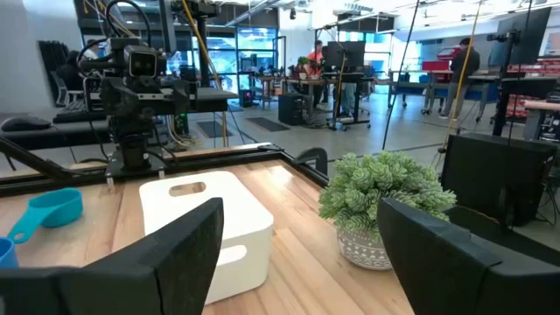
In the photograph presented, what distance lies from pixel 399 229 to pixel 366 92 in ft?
17.73

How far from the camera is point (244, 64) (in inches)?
207.08

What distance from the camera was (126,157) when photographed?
64.8 cm

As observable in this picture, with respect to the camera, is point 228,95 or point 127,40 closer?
point 127,40

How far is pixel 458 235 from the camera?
7.3 cm

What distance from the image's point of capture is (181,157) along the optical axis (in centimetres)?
77.1

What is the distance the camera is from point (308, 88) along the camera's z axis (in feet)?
15.28

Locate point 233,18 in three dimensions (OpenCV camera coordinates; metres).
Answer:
(-0.832, -2.570, 5.168)

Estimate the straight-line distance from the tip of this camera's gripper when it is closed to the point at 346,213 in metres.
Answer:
0.24

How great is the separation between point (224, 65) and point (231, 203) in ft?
16.94

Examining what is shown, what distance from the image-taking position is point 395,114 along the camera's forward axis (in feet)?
17.41

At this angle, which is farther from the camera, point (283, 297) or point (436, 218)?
point (283, 297)

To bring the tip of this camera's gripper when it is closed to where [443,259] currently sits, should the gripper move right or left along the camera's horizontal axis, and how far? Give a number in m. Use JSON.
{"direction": "right", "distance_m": 0.031}

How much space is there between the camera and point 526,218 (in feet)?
5.98

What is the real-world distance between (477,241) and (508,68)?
317.6 centimetres

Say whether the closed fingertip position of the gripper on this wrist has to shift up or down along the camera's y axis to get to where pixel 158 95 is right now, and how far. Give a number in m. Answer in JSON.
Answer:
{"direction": "up", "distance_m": 0.131}

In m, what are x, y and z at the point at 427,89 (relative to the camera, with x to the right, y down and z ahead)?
(2.527, -1.176, 4.777)

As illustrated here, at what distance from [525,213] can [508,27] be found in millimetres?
1637

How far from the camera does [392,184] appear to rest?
331 mm

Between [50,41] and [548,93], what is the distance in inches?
230.82

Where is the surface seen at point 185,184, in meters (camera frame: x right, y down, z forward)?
(-0.149, 0.040, 0.452)

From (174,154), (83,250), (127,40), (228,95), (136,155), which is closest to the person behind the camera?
(83,250)

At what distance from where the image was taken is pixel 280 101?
4859 mm

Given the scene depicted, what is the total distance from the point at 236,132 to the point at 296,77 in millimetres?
1484

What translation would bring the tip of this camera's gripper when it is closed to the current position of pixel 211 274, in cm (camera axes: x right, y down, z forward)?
(-3.3, 1.9, -1.7)

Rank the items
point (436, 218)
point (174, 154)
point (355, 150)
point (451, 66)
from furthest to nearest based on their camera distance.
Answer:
point (451, 66) → point (355, 150) → point (174, 154) → point (436, 218)

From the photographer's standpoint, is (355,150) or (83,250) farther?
(355,150)
